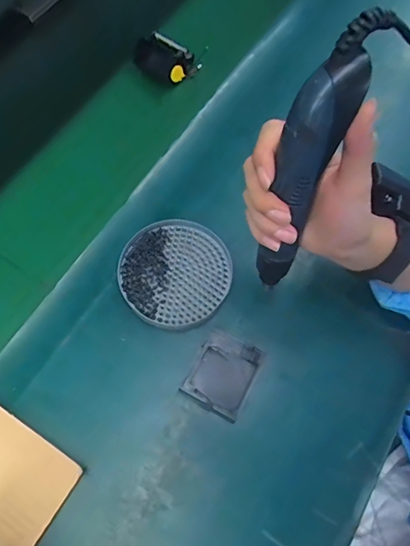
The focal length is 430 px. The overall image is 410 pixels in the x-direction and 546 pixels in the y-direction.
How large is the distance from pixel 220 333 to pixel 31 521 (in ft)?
0.75

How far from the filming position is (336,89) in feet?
0.83

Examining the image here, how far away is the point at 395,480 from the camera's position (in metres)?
0.49

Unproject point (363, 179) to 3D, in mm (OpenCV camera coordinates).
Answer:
(110, -65, 296)

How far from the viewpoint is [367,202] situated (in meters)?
0.32

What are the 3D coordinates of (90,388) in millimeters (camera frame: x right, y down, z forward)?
(-111, 112, 414)

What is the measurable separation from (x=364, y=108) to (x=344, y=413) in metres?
0.28

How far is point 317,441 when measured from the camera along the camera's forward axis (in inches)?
15.84

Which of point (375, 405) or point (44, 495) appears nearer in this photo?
point (44, 495)

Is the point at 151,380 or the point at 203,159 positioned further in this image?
the point at 203,159

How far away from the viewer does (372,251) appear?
352mm

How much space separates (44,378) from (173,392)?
12.6cm

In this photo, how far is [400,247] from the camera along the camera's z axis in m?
0.35

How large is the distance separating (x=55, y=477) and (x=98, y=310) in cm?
15.6

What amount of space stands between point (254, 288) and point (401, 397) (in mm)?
177

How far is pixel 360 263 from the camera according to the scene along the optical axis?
369mm

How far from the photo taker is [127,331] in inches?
16.84

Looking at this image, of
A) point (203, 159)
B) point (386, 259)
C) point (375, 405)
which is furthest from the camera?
point (203, 159)

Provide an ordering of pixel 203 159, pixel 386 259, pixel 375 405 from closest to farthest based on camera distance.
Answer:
1. pixel 386 259
2. pixel 375 405
3. pixel 203 159

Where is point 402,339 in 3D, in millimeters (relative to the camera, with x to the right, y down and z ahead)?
(198, 67, 430)

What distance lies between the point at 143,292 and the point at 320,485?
0.25 m

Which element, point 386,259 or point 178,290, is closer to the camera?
point 386,259

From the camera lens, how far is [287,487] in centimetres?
39.2
